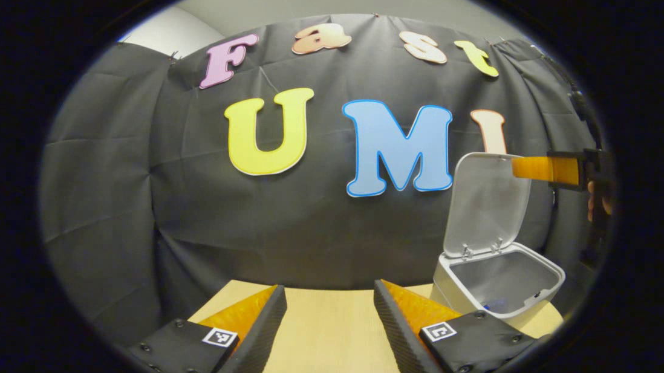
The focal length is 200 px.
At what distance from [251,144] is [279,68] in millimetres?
380

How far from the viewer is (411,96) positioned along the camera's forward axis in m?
0.597

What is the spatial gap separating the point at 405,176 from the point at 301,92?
0.488m

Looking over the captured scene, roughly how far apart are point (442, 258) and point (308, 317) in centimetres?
44.3

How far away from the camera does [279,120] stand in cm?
62.7

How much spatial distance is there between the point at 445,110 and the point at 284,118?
1.940ft

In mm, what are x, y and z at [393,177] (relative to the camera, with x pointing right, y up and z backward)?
(201, 35, -605)

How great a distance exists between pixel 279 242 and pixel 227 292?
331 mm

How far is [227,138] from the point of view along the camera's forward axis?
2.082 feet

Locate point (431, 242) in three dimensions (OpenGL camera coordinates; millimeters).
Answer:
(364, -224, -611)

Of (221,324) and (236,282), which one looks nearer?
(221,324)

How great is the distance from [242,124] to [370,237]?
648 mm

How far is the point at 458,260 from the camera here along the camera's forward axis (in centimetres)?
29.8

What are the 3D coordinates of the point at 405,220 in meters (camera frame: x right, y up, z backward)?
(0.249, -0.128, -0.612)

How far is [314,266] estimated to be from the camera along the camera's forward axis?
0.637m

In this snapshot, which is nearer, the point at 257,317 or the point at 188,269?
the point at 257,317

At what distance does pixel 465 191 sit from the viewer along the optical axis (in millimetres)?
287

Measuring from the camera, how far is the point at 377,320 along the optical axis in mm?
436

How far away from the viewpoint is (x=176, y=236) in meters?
0.667

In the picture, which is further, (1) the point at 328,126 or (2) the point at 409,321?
(1) the point at 328,126

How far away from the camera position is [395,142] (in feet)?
1.966
